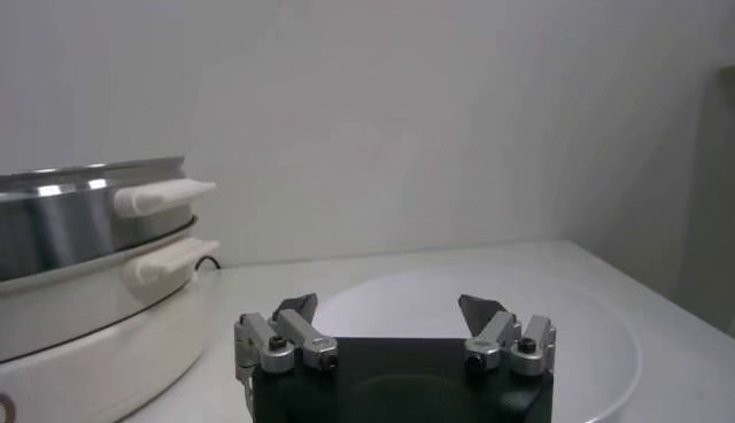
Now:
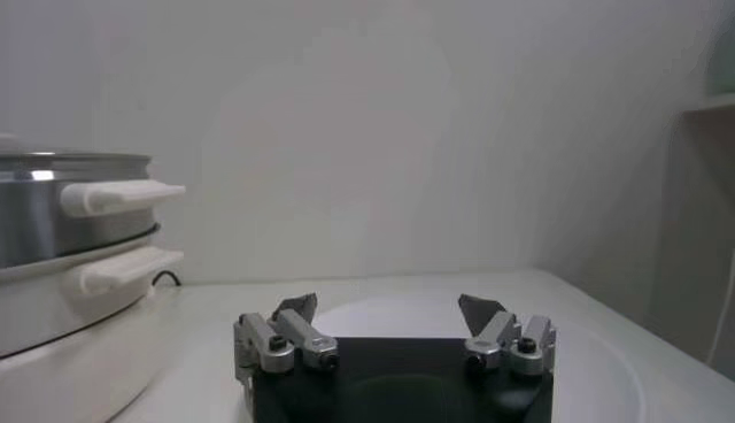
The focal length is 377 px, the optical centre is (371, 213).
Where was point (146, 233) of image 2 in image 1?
[186, 226]
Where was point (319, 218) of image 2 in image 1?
[343, 201]
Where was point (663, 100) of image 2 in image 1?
[694, 59]
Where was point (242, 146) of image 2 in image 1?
[267, 136]
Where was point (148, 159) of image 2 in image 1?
[182, 158]
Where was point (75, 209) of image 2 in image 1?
[126, 211]
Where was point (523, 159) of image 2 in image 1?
[542, 131]
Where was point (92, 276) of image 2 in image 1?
[145, 267]
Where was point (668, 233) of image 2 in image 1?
[700, 198]
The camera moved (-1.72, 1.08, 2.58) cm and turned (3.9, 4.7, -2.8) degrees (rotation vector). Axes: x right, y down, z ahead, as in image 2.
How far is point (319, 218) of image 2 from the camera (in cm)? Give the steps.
Same point in image 1: (343, 201)
Lens distortion: small
Without the rotation = (343, 201) rotated by (-3.9, -4.7, 2.8) degrees = (312, 225)
Parallax in x = 312 − 319 = -7 px, too small to triangulate
Depth ≈ 66.5 cm
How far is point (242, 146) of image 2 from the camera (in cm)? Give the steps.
Same point in image 1: (267, 136)
Lens distortion: small
Without the rotation = (267, 136) rotated by (-3.9, -4.7, 2.8) degrees = (238, 155)
Parallax in y = 155 − 146 = 9 px, too small to triangulate
Depth ≈ 65.1 cm
